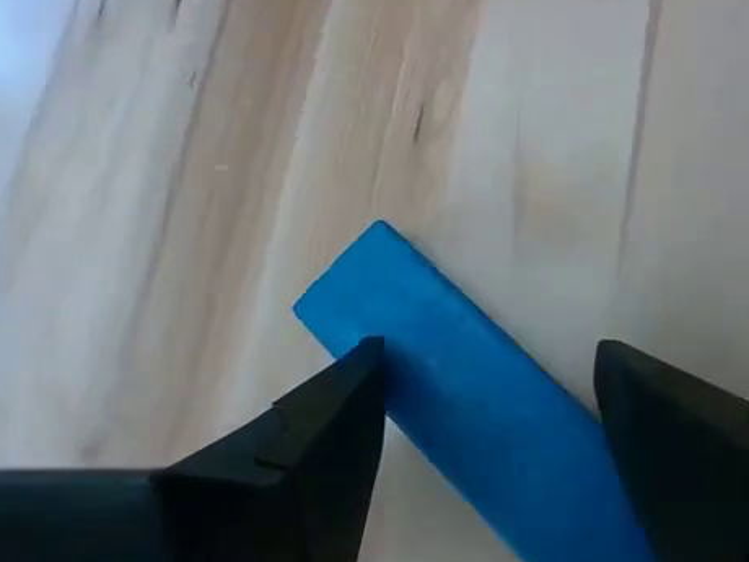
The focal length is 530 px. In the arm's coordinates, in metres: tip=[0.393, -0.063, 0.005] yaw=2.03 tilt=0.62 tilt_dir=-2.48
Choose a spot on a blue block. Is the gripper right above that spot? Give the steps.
Blue block: pixel (453, 395)
Going straight down, the gripper lands at: (489, 370)
Offset right in the image ≈ -0.006 m
Offset up in the image ≈ -0.006 m
Image right, in the arm's axes = (cos(yaw), sin(yaw)) = (cos(2.03), sin(2.03)) = (-0.443, 0.896)
Image up, in the arm's axes = (-sin(yaw), cos(yaw)) = (-0.896, -0.443)
Move = offset right × image right + offset up × image up = -0.006 × (-0.443, 0.896) + (-0.006) × (-0.896, -0.443) = (0.008, -0.003) m
New position = tip + move = (0.393, -0.063) + (0.008, -0.003) = (0.401, -0.066) m
Length of the move = √(0.008² + (-0.003)²) = 0.009 m
Lined up (within 0.02 m)? 0.009 < 0.02, so yes
